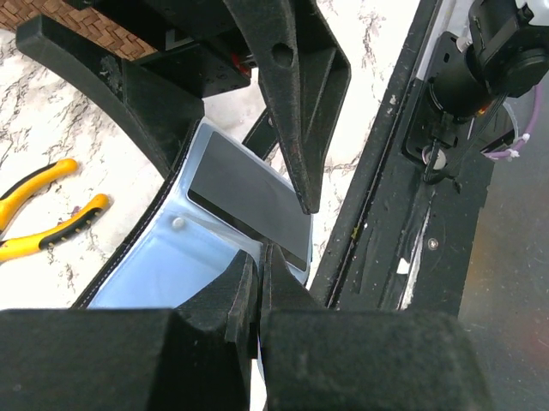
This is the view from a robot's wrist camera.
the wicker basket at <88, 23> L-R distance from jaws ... left 14 cm
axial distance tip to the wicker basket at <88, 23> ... 20 cm
